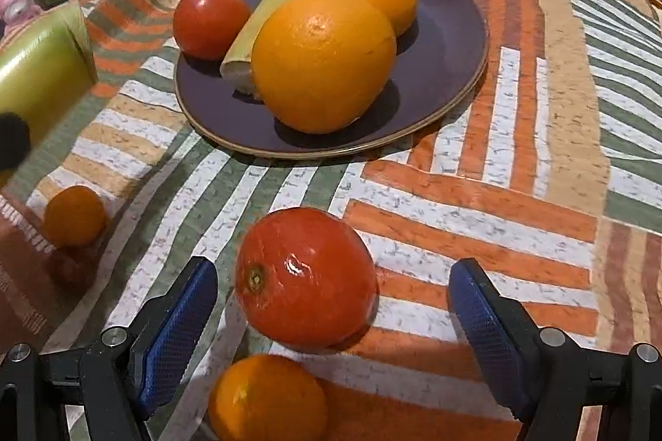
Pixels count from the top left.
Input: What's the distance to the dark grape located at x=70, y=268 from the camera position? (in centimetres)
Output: approx. 13.4 centimetres
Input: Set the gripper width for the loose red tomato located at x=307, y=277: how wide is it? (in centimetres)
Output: approx. 4.5 centimetres
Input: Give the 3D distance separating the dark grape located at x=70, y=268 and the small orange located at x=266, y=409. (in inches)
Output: approx. 4.6 inches
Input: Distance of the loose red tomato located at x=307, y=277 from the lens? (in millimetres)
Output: approx. 100 millimetres
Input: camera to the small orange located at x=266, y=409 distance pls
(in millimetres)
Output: approx. 87 millimetres
